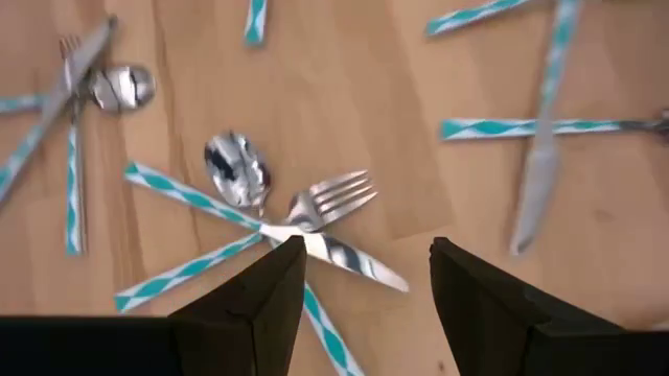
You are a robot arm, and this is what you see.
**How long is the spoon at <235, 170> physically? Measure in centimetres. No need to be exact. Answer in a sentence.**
End to end, the spoon at <235, 170> spans about 7 cm.

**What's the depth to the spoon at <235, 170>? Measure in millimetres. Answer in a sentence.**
Measured from the camera, the spoon at <235, 170> is 245 mm away.

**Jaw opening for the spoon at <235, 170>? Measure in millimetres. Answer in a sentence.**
For the spoon at <235, 170>, the width is 41 mm.

